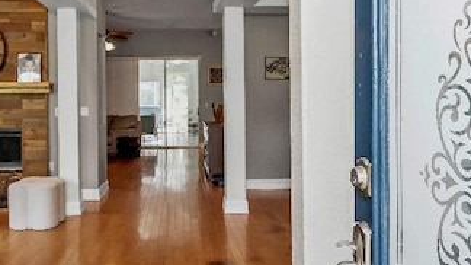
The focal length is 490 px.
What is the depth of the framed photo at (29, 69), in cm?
577.3
